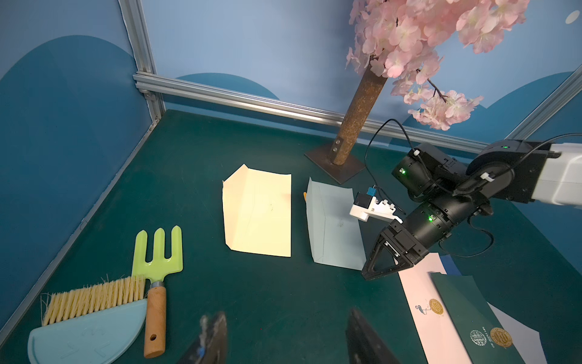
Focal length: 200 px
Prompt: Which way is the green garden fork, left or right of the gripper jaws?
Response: left

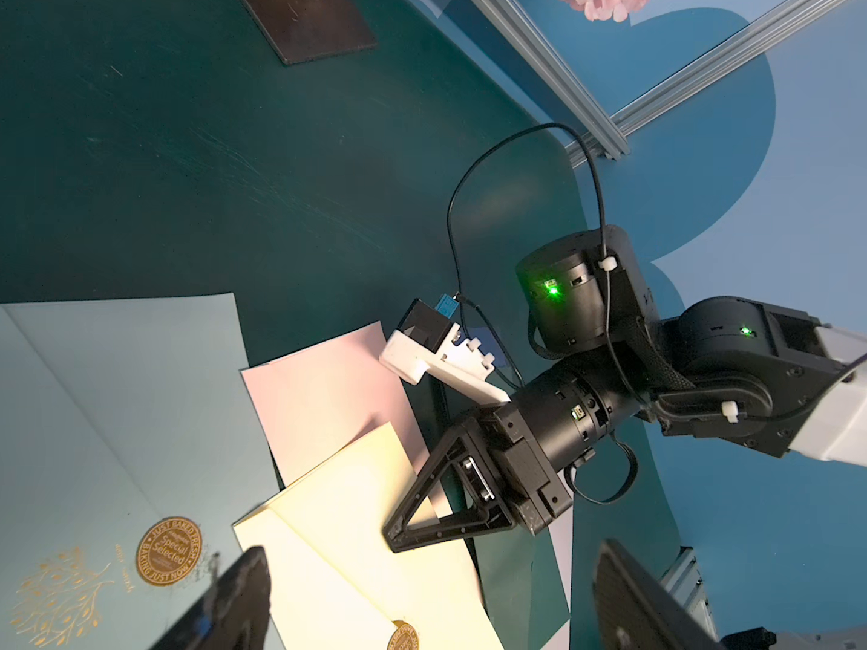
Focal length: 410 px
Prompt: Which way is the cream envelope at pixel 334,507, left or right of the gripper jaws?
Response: left

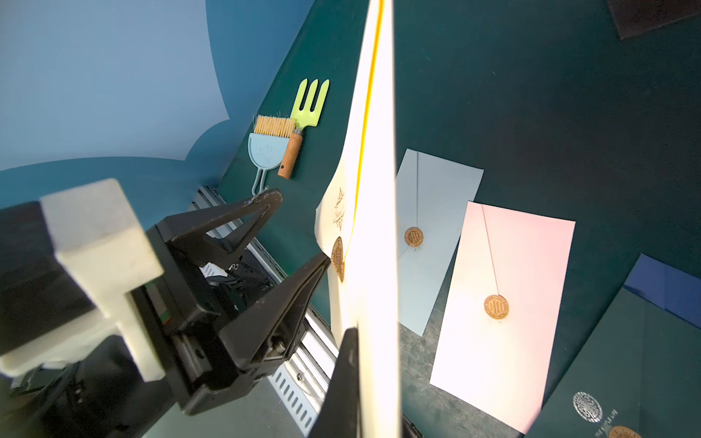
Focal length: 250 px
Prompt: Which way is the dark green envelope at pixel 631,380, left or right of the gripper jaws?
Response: right

